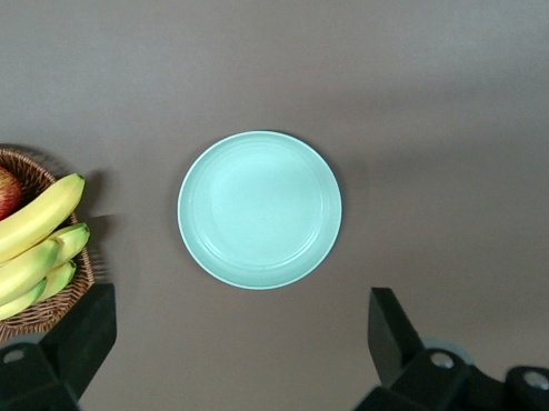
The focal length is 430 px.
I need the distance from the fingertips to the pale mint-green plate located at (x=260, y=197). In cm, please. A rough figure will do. Around 38 centimeters, I'd say.
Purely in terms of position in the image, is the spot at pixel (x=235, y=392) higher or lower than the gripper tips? In the image, the spot at pixel (x=235, y=392) appears lower than the gripper tips.
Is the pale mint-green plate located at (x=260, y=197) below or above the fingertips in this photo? The pale mint-green plate located at (x=260, y=197) appears above the fingertips in the photo.
